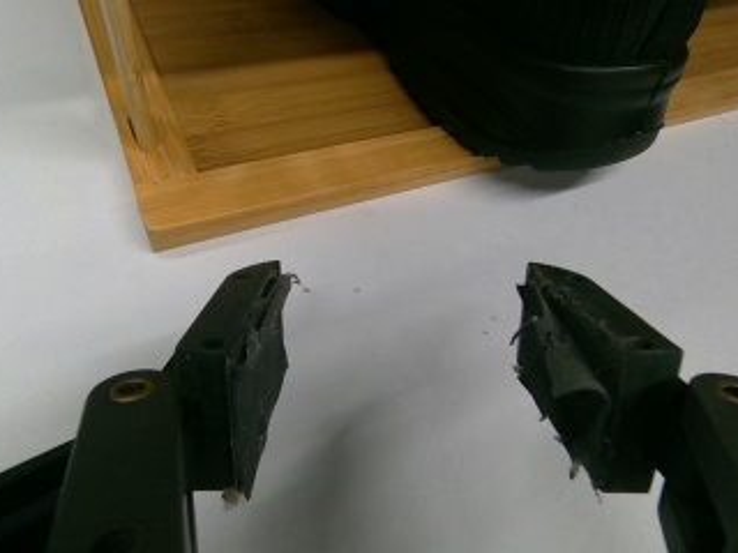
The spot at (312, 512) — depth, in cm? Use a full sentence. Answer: In camera coordinates, the spot at (312, 512) has a depth of 12.0 centimeters.
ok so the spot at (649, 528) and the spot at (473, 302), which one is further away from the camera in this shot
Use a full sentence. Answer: Comparing the spot at (473, 302) and the spot at (649, 528), the more distant object is the spot at (473, 302).
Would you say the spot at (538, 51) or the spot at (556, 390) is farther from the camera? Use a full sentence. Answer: Comparing the spot at (538, 51) with the spot at (556, 390), the object at greater depth is the spot at (538, 51).
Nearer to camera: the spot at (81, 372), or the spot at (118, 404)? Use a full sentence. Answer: Comparing how far the spot at (81, 372) and the spot at (118, 404) are from the camera, the nearer is the spot at (118, 404).
